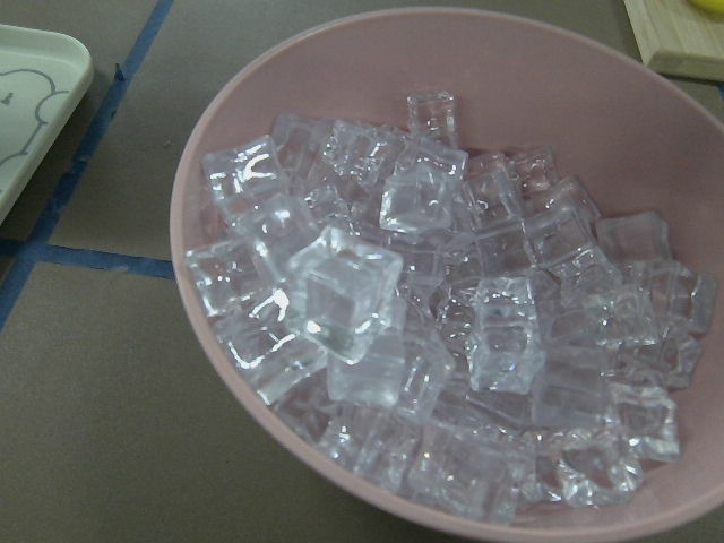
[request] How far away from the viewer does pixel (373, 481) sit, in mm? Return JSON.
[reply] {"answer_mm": 143}
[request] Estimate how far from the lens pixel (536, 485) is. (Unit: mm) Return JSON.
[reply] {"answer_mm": 164}
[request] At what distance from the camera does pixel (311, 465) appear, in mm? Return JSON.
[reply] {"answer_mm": 125}
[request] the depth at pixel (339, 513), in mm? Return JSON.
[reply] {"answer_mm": 206}
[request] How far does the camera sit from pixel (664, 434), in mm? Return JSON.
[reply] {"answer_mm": 175}
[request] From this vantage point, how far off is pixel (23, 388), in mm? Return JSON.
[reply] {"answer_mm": 219}
